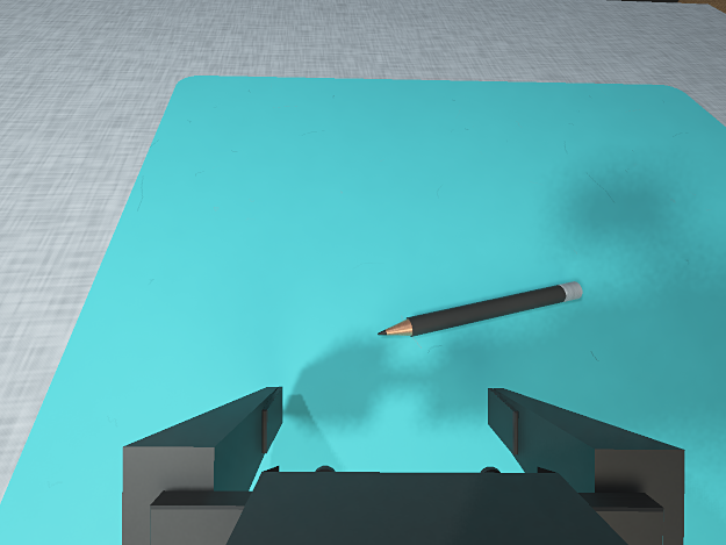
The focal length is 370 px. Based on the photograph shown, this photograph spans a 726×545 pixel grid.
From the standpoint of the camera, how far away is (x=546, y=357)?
0.175 metres

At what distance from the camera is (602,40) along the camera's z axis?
41.9 centimetres

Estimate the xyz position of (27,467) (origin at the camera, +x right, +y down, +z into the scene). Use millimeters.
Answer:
(-123, 71, 135)

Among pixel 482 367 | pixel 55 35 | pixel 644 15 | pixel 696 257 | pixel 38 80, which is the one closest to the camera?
pixel 482 367

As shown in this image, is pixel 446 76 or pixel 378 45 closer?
pixel 446 76

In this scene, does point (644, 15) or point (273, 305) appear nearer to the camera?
point (273, 305)

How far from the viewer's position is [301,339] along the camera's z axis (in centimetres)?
17.2

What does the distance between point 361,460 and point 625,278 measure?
176 millimetres

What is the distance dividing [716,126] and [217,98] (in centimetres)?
41.9

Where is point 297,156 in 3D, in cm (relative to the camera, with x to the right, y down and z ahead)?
(-4.5, -8.0, 25.5)

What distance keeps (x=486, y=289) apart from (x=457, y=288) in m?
0.016

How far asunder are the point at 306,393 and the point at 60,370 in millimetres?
104

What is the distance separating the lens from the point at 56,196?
0.716ft

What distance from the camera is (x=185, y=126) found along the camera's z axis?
26.7cm

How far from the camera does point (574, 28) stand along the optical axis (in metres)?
0.435

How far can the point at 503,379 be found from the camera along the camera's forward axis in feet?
0.547

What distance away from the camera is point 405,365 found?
16.8 centimetres
